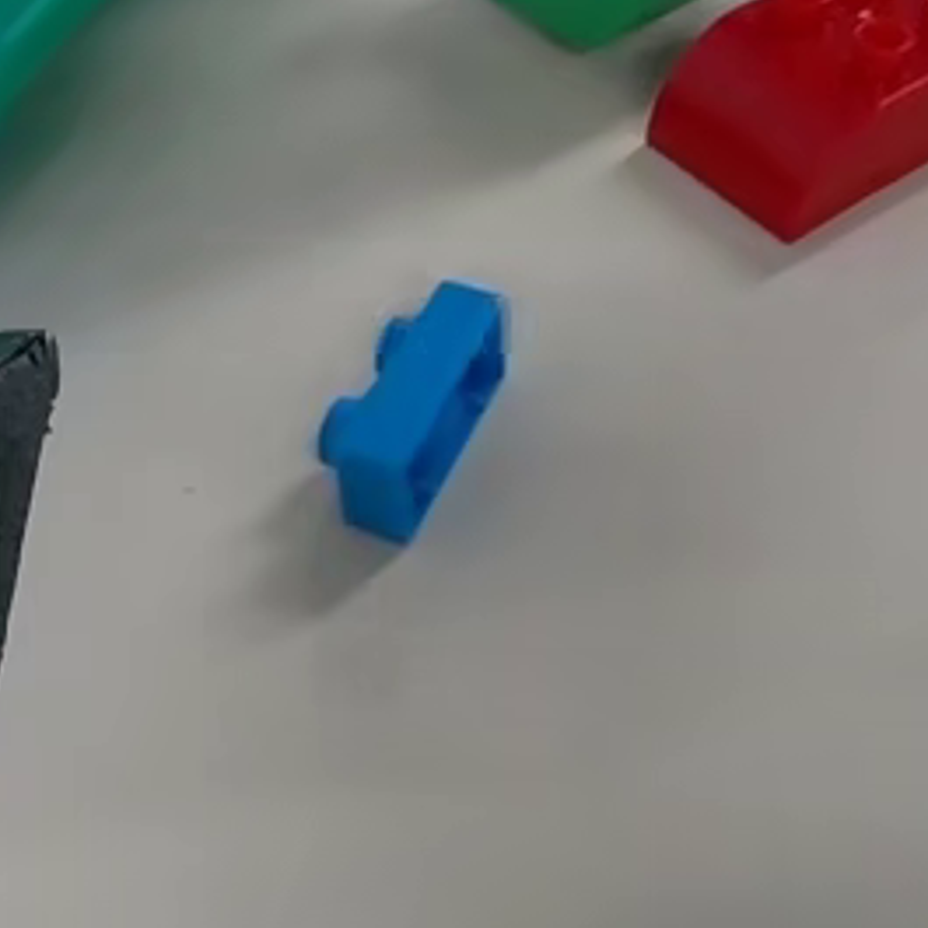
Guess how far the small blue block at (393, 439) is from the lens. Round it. 16 centimeters
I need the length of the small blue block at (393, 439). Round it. 3 centimeters
